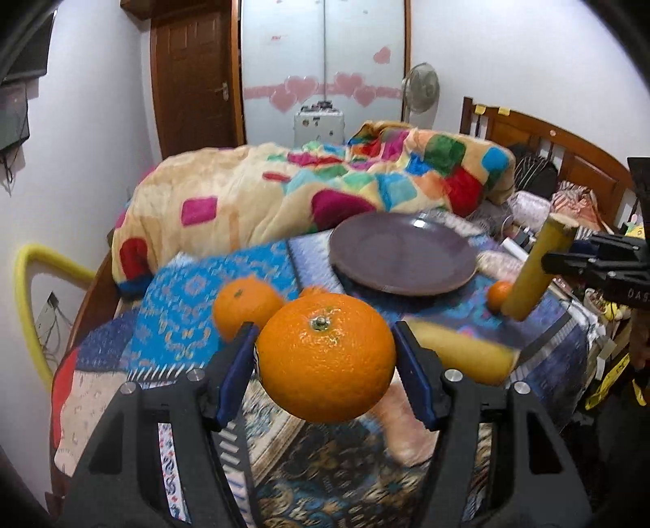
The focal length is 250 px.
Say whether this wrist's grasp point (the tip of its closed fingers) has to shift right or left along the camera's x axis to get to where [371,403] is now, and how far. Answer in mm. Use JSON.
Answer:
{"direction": "right", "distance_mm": 18}

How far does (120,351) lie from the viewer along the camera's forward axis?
0.304m

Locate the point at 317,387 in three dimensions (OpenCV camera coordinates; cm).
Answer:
(-0.3, 4.4, 8.0)

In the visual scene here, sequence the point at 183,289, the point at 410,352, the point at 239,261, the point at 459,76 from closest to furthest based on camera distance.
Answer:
1. the point at 410,352
2. the point at 183,289
3. the point at 239,261
4. the point at 459,76

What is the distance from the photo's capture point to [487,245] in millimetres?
340

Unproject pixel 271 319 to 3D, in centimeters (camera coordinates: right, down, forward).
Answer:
(-2.3, 2.4, 10.2)

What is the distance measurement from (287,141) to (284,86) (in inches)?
19.26

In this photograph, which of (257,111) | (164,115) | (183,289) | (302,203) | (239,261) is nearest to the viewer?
(183,289)

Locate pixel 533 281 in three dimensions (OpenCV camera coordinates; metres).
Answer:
(0.177, 0.016, 0.158)

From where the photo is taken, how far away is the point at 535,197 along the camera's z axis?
0.735m

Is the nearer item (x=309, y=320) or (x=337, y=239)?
(x=309, y=320)

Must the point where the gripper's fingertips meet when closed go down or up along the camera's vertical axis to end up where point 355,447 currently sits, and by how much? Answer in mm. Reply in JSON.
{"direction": "down", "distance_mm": 95}

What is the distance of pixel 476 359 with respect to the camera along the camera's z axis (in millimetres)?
160

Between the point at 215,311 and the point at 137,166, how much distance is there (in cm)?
238.4

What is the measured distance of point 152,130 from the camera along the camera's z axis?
1.874 meters

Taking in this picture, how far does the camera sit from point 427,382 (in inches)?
2.83

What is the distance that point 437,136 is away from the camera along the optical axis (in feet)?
2.385

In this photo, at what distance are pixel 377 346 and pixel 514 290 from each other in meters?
0.182

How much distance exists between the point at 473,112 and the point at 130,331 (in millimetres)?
2037

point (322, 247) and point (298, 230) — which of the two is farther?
point (298, 230)

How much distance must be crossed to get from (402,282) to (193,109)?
269.5cm

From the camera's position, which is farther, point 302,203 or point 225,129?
point 225,129

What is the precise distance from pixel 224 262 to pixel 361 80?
216.0 cm

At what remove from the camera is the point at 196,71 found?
167.9 cm

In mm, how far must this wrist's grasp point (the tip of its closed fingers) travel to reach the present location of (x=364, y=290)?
149

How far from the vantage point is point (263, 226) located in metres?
0.513

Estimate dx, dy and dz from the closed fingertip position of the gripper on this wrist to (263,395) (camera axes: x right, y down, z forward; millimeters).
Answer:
(-51, 73, 46)
